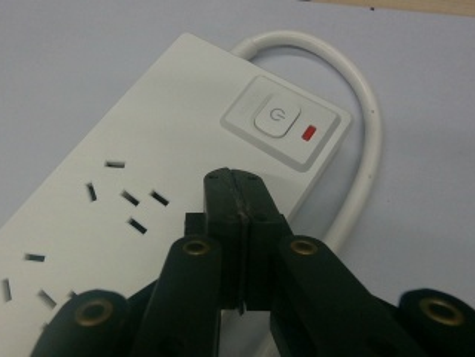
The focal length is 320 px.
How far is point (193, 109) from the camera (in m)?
0.130
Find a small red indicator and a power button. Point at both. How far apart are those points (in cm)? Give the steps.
Small red indicator: pixel (309, 131), depth ≈ 11.8 cm
Power button: pixel (275, 118), depth ≈ 12.2 cm
Offset across the image ≈ 1.3 cm
Depth offset = 12.2 − 11.8 = 0.4 cm
Straight-line distance = √(offset across the image² + depth offset²) = √(1.3² + 0.4²) = 1.4 cm
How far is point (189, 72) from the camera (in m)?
0.137
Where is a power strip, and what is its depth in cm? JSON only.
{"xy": [210, 115], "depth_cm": 12.8}
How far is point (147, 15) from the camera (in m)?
0.187
